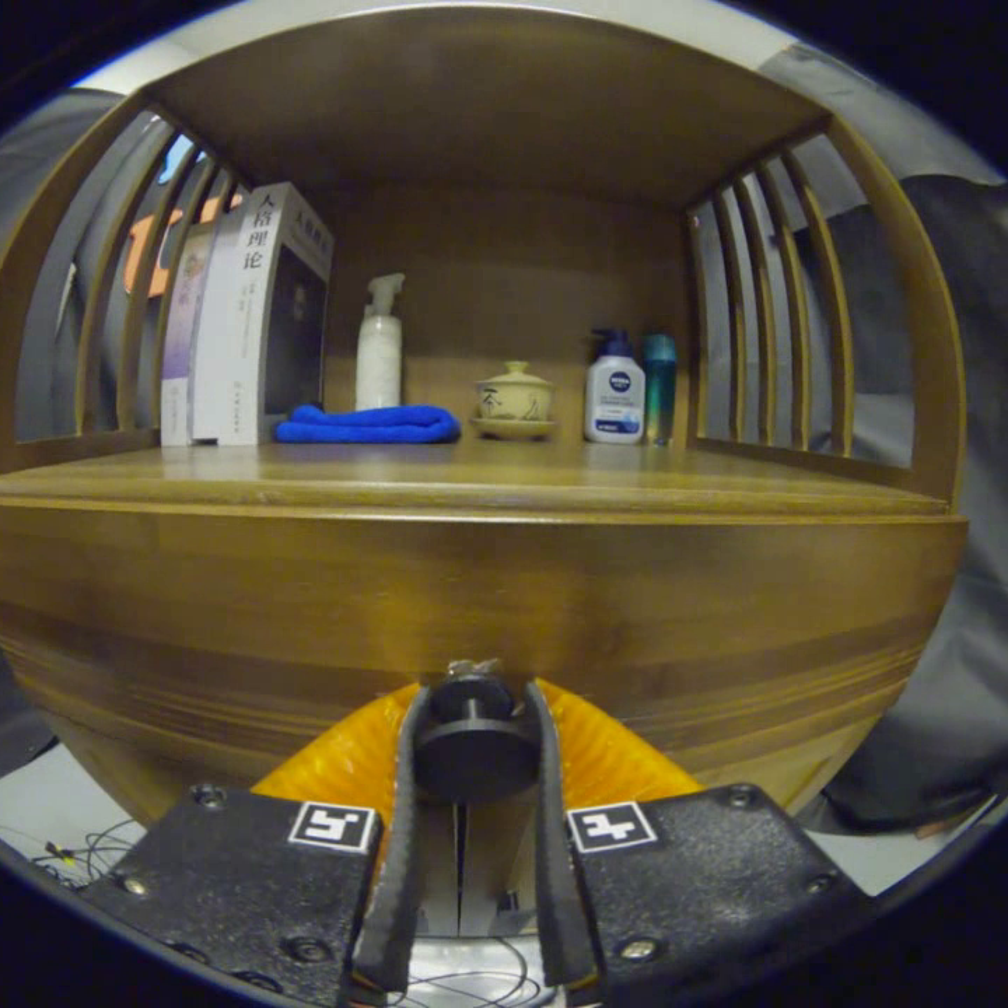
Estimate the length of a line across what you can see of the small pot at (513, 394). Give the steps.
Physical size ≈ 6.7 cm
Edges: (477, 388), (551, 393)
Size in pixels = √((551 - 477)² + (393 - 388)²) = 74 px
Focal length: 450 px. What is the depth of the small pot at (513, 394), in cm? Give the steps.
Distance from the camera = focal length · physical size / size in pixels = 450 · 6.7 / 74 = 40.7 cm
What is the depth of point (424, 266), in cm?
42.6
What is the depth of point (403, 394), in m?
0.46
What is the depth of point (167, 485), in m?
0.13
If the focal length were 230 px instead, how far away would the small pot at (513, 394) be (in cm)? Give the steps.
Distance from the camera = focal length · physical size / size in pixels = 230 · 6.7 / 74 = 20.8 cm
